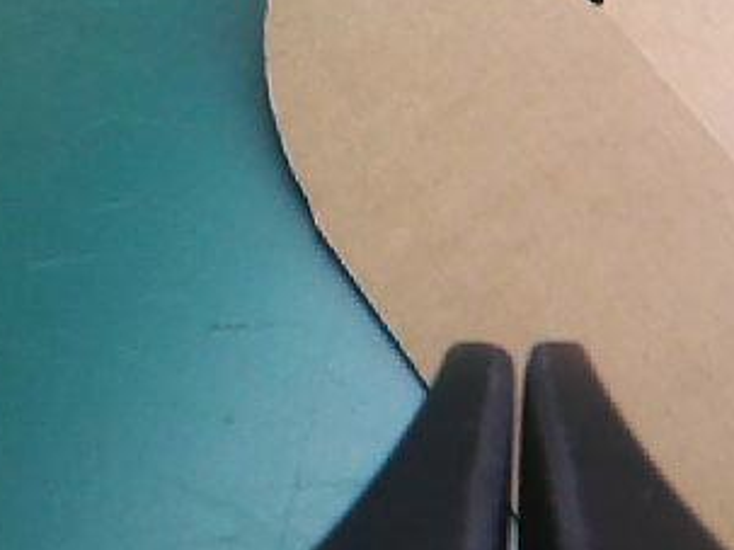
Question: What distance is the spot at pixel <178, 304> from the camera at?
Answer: 0.336 m

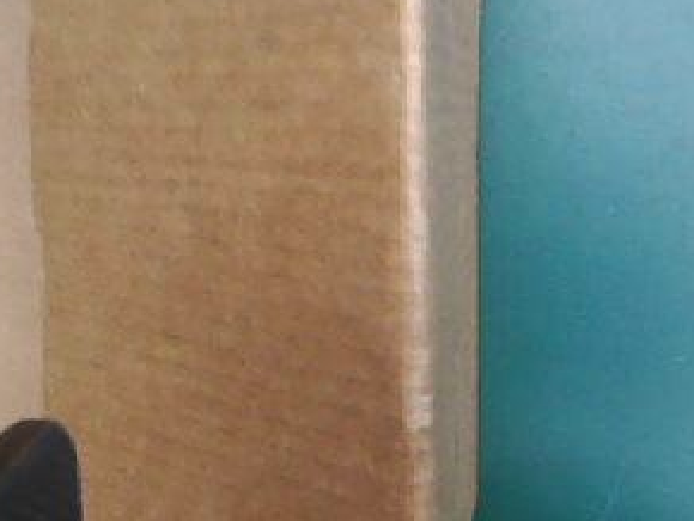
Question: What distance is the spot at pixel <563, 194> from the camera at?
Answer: 0.258 m

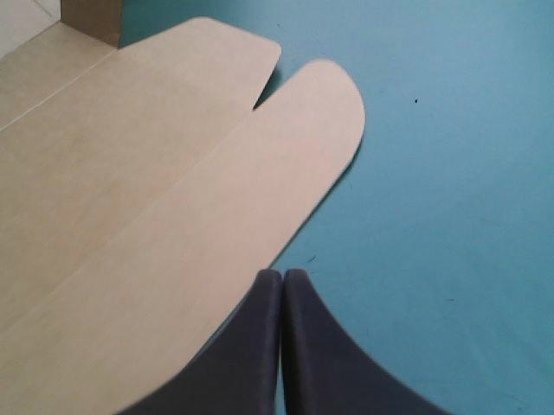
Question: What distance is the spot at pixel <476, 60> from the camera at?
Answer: 0.434 m

